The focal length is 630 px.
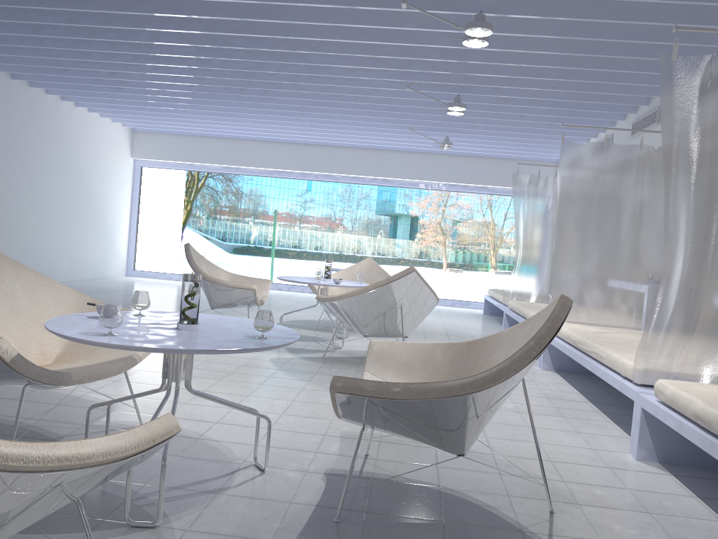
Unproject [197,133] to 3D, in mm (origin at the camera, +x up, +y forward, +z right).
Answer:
(2253, 10411, -2681)

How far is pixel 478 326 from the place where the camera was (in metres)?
7.81

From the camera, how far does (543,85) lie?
581 cm

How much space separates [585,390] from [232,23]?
385cm

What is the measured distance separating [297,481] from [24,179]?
704 centimetres

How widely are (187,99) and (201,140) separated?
101 inches

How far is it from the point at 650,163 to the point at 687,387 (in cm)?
289

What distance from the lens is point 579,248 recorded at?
5061 mm

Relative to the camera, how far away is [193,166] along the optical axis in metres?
10.6

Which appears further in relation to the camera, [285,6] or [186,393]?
[285,6]

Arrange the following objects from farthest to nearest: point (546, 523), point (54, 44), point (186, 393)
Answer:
point (54, 44) → point (186, 393) → point (546, 523)

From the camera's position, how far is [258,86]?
676cm

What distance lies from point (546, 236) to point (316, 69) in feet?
10.6

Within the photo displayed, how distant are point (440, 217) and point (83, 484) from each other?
11021 millimetres

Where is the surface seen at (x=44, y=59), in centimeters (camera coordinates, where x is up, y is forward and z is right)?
(221, 660, -331)

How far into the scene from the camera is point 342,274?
665cm

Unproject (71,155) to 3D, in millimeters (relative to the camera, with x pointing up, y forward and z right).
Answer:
(1591, 8766, -4017)

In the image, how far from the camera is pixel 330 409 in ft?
10.7

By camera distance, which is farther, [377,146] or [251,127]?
[377,146]

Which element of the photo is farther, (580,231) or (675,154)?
(580,231)

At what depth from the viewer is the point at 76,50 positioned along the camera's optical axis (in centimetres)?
620

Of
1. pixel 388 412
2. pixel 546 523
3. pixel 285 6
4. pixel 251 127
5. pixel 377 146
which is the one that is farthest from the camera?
pixel 377 146

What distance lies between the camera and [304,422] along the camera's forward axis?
9.85 ft
